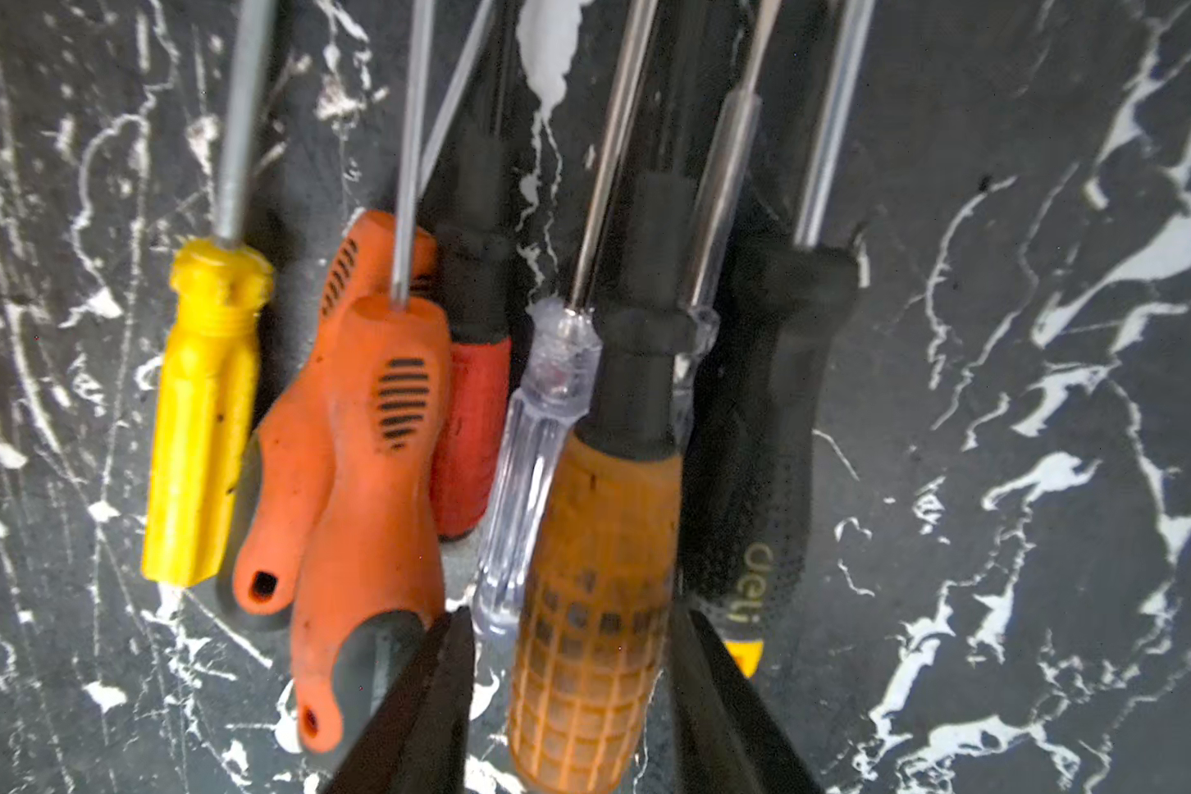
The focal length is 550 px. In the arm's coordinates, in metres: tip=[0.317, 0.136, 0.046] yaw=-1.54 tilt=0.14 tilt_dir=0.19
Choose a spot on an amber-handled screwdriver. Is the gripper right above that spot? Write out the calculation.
Amber-handled screwdriver: pixel (600, 594)
Going straight down, the gripper lands at: (576, 640)
Offset right in the picture ≈ 0.003 m
Offset up in the picture ≈ 0.011 m
Picture right, in the arm's axes = (cos(yaw), sin(yaw)) = (cos(-1.54), sin(-1.54)) = (0.031, -1.000)
Picture up, in the arm's axes = (-sin(yaw), cos(yaw)) = (1.000, 0.031)
Move = offset right · picture right + offset up · picture up = 0.003 · (0.031, -1.000) + 0.011 · (1.000, 0.031) = (0.011, -0.003) m
Goal = tip + move = (0.317, 0.136) + (0.011, -0.003) = (0.328, 0.133) m
Distance to move = √(0.011² + (-0.003)²) = 0.011 m
Lined up (within 0.02 m)? 0.011 < 0.02, so yes
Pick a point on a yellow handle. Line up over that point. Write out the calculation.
Yellow handle: pixel (204, 415)
Going straight down, the gripper lands at: (576, 640)
Offset right in the picture ≈ -0.071 m
Offset up in the picture ≈ 0.029 m
Picture right, in the arm's axes = (cos(yaw), sin(yaw)) = (cos(-1.54), sin(-1.54)) = (0.031, -1.000)
Picture up, in the arm's axes = (-sin(yaw), cos(yaw)) = (1.000, 0.031)
Move = offset right · picture right + offset up · picture up = -0.071 · (0.031, -1.000) + 0.029 · (1.000, 0.031) = (0.027, 0.072) m
Goal = tip + move = (0.317, 0.136) + (0.027, 0.072) = (0.344, 0.208) m
Distance to move = √(0.027² + 0.072²) = 0.077 m
Already lined up (within 0.02 m)? 0.077 ≥ 0.02, so no
